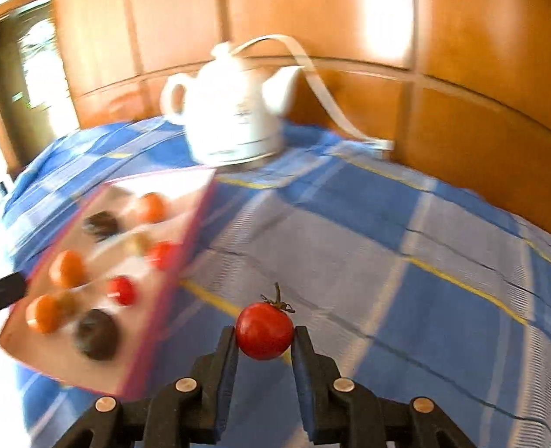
Input: Tell me the distance from the viewpoint to the surface at x=174, y=261. Answer in inches.
Output: 8.8 inches
Input: Which lies at a shorter distance from the camera: the surface at x=421, y=255 or the surface at x=400, y=416?
Output: the surface at x=400, y=416
Input: How much distance separates the camera from the surface at x=296, y=129? Answer in inches.
Output: 20.4 inches
Input: Guess how far the surface at x=265, y=422 is from the lens. Answer in inches.
Output: 5.4 inches
